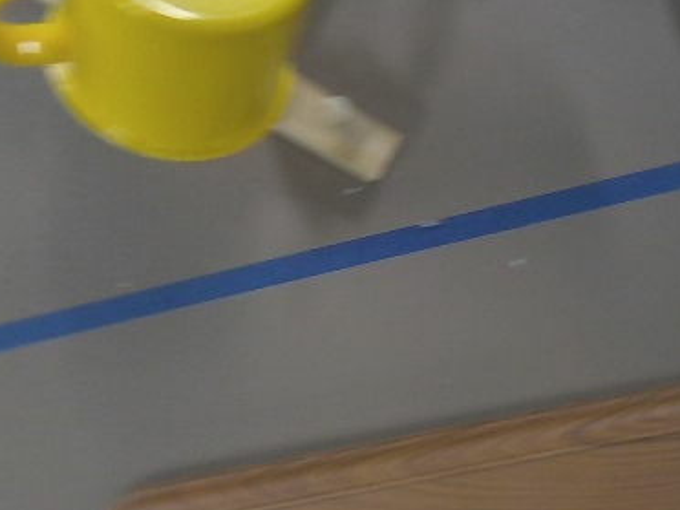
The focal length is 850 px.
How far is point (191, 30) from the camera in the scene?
22.6cm

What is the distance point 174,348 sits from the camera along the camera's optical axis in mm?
333

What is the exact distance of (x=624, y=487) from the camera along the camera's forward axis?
0.288m

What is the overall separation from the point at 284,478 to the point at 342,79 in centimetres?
15.1

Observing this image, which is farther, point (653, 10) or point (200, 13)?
point (653, 10)

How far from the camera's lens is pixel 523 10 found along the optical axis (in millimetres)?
322

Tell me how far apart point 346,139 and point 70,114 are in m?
0.115

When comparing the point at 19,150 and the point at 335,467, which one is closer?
the point at 335,467

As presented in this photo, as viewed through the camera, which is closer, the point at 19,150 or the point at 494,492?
the point at 494,492

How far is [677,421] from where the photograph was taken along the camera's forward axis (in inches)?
11.31

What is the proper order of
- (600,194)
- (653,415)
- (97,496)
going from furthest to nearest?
1. (97,496)
2. (600,194)
3. (653,415)

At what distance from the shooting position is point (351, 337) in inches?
12.67

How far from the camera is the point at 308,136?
1.026 ft

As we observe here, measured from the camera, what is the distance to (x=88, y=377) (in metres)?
0.338

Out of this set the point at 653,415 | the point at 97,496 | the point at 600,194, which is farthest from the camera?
the point at 97,496

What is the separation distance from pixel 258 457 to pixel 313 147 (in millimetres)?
118

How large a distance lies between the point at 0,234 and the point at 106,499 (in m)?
0.111

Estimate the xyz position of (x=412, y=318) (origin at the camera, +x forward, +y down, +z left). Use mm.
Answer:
(318, 24, -27)

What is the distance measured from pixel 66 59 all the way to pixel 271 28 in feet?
0.218

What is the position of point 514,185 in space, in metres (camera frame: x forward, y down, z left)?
(0.316, -0.026, -0.066)

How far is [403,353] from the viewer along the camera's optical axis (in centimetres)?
31.8

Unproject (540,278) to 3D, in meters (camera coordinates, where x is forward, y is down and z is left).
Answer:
(0.312, 0.009, -0.075)

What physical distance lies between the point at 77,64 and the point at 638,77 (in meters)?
0.197
